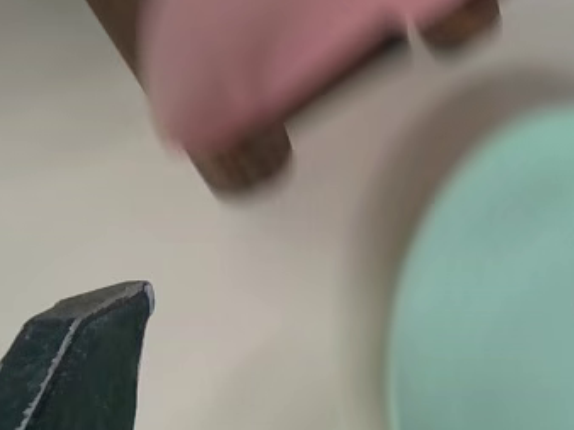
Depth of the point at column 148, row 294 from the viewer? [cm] 10.3 centimeters
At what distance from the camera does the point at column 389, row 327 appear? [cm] 22.7 centimeters
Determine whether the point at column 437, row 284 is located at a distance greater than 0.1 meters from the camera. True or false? true
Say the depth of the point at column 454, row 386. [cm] 22.1 centimeters
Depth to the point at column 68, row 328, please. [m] 0.076 meters
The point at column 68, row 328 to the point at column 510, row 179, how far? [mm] 195 millimeters
